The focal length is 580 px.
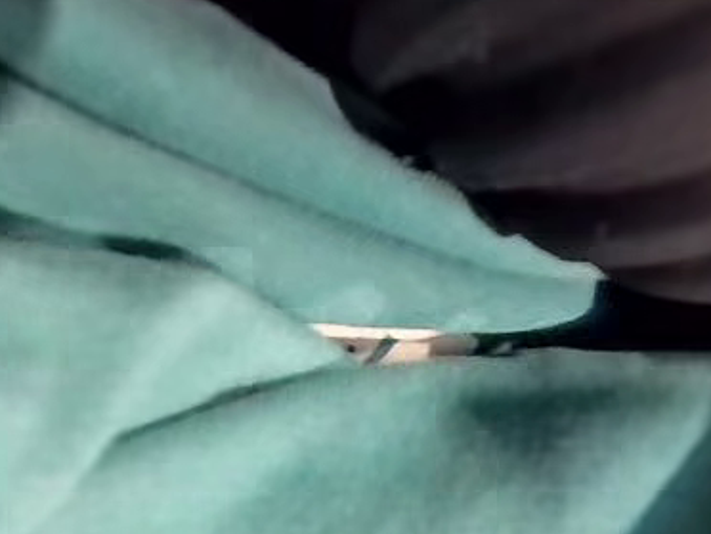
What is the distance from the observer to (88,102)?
5.6cm

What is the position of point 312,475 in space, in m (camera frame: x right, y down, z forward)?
(-0.005, 0.024, 0.063)

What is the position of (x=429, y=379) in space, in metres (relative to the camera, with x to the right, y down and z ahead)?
(0.009, 0.014, 0.071)

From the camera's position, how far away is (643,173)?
0.256 feet

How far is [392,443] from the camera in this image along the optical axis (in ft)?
0.215

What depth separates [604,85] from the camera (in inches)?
2.74

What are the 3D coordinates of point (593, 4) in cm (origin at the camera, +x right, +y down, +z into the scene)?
(2.6, -2.8, 6.6)

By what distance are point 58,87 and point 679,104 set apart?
6.5cm

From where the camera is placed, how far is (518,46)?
0.072 m

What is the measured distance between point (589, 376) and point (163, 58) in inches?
2.23

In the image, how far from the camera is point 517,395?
6.9 cm

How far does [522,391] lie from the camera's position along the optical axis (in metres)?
0.069

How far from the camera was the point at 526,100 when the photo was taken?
0.076 m

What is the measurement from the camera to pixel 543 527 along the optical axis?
6.0 centimetres
